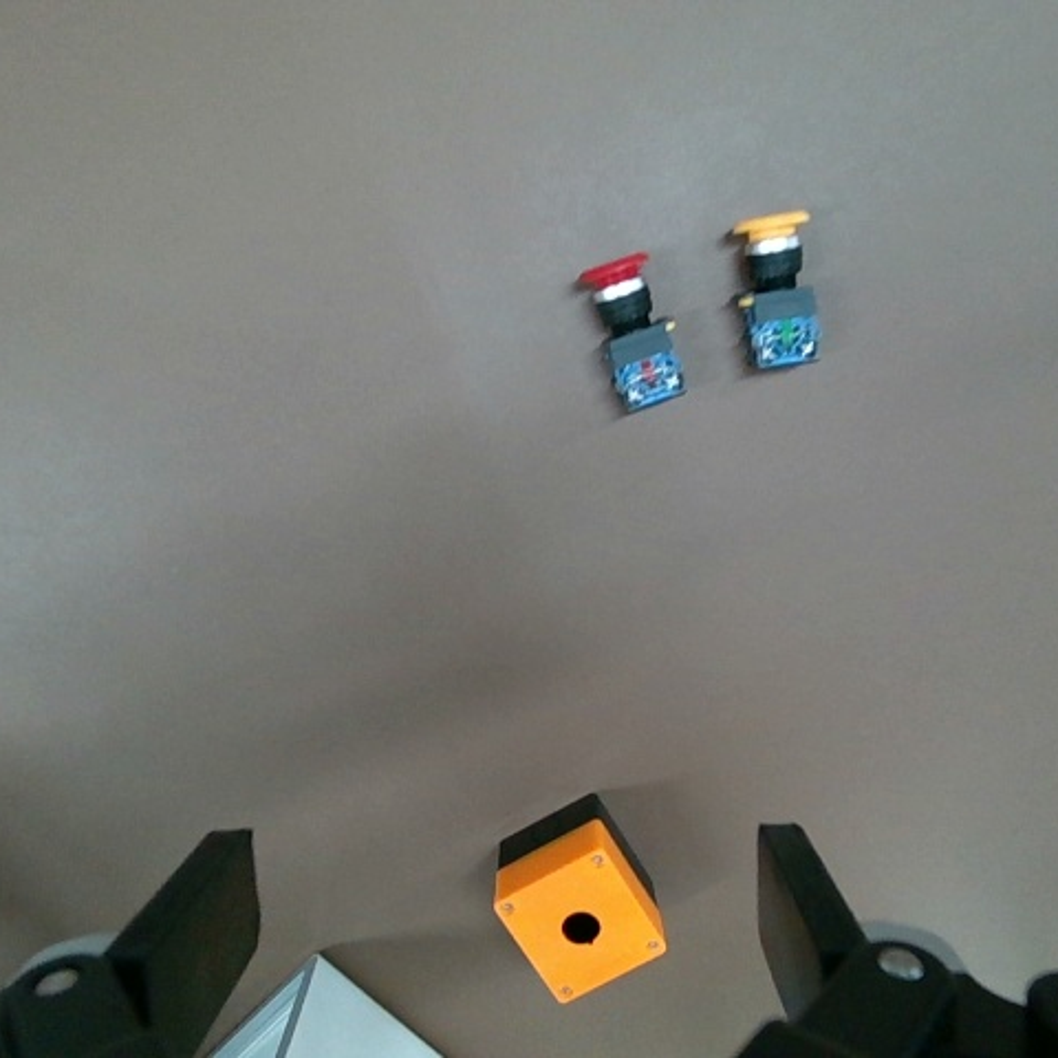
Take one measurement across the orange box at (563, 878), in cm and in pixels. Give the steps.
Physical size ≈ 9.6 cm
Edges: (535, 825), (616, 977)
Size in pixels = √((616 - 535)² + (977 - 825)²) = 172 px
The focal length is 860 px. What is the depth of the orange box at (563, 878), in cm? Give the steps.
Depth = focal length · physical size / size in pixels = 860 · 9.6 / 172 = 48.0 cm
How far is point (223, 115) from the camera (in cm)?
44.3
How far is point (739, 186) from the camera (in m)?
0.455
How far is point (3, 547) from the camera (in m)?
0.491
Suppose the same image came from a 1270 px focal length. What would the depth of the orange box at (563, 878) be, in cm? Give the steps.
Depth = focal length · physical size / size in pixels = 1270 · 9.6 / 172 = 70.9 cm
